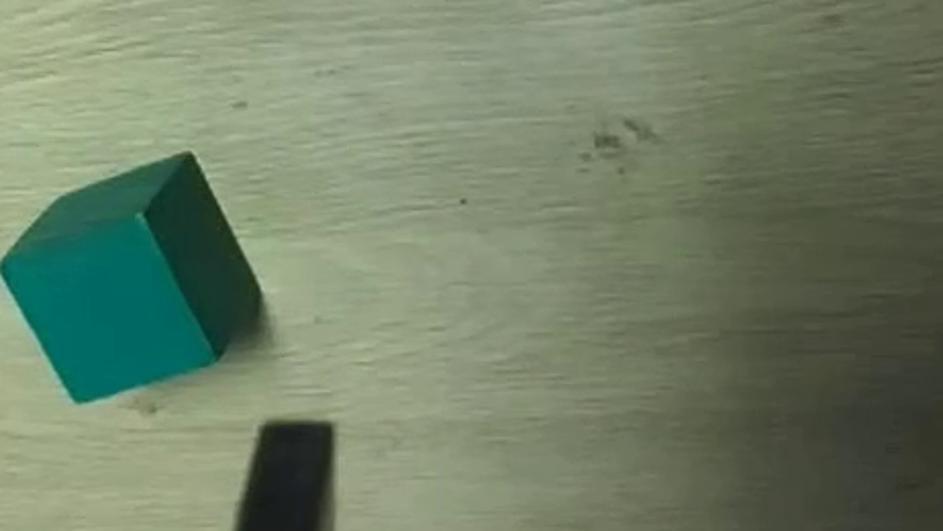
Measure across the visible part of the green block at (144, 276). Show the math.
Actual size ≈ 6.6 cm
Edge pixels: (34, 331), (233, 232)
Apparent size = √((233 - 34)² + (331 - 232)²) = 222 px
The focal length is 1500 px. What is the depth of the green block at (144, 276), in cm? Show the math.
Depth = focal length · actual size / apparent size = 1500 · 6.6 / 222 = 44.6 cm
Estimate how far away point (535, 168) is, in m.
0.44
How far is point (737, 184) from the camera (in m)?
0.43
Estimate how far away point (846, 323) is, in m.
0.45
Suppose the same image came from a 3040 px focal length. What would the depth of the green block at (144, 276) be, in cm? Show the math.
Depth = focal length · actual size / apparent size = 3040 · 6.6 / 222 = 90.4 cm
